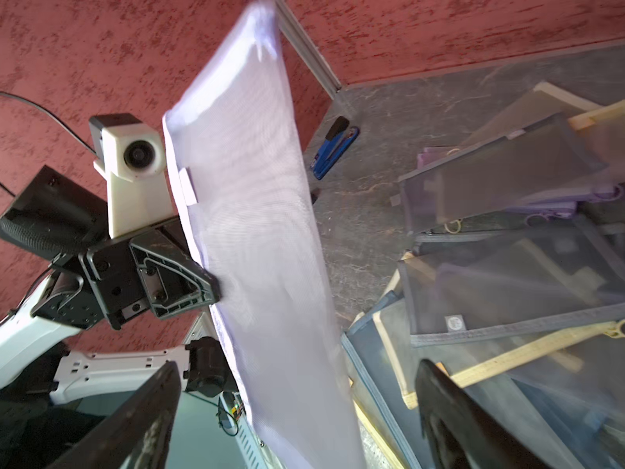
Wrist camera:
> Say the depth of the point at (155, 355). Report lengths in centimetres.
Depth: 46.1 cm.
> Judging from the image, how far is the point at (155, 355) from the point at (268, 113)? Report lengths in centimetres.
Roughly 51.9 cm.
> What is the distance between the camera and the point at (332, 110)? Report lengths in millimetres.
The depth is 809 mm.
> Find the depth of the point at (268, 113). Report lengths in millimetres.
That's 94 mm.
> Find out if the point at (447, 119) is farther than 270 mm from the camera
Yes.
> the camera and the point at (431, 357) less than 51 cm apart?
Yes.
